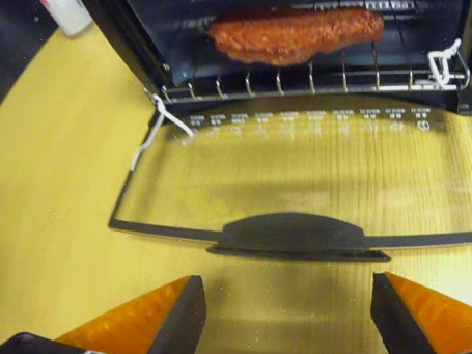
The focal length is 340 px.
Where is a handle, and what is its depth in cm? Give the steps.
Pixel: (298, 235)
Opposite edges: (219, 233), (367, 239)
Size in the image = sqrt((367 - 219)**2 + (239 - 233)**2) = 148 px
Actual size ~ 10.2 cm
Depth = focal length * actual size / size in the image = 340 * 10.2 / 148 = 23.4 cm
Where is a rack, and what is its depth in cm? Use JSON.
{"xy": [313, 81], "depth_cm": 25.5}
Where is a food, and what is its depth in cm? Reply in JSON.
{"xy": [295, 35], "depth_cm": 22.5}
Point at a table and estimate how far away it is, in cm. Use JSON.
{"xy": [43, 216], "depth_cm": 27.7}
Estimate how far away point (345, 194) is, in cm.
24.1
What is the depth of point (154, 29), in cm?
24.9
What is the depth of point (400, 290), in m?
0.124
